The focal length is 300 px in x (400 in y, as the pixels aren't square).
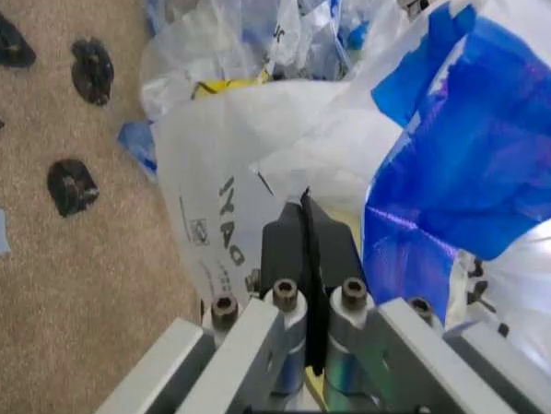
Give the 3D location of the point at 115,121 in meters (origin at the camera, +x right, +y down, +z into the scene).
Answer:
(-0.253, -0.102, 0.471)

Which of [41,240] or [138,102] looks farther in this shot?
[138,102]

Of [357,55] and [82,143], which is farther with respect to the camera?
[357,55]

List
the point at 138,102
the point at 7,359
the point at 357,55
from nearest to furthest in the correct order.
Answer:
1. the point at 7,359
2. the point at 138,102
3. the point at 357,55

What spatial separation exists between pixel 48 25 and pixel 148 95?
140mm

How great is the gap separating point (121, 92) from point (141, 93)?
0.04m

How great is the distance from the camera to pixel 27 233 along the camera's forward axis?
350 millimetres

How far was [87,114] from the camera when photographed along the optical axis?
0.43m

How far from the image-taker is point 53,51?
1.347 ft

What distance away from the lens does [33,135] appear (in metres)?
0.37

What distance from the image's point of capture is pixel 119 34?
50.4 cm

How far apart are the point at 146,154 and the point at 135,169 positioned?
0.03 metres

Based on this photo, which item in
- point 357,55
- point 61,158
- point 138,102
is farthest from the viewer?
point 357,55

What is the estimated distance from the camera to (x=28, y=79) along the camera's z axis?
14.92 inches

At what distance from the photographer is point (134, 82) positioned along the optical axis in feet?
1.68

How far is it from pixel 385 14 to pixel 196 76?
56.6 cm

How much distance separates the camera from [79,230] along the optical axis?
0.40 meters

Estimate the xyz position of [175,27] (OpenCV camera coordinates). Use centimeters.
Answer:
(-18.0, -24.3, 53.8)

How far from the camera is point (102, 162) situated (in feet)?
1.45

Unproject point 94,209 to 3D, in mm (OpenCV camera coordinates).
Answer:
(-256, 3, 420)

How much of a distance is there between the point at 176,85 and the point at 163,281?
0.791 feet

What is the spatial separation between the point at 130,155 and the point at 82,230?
0.12 m
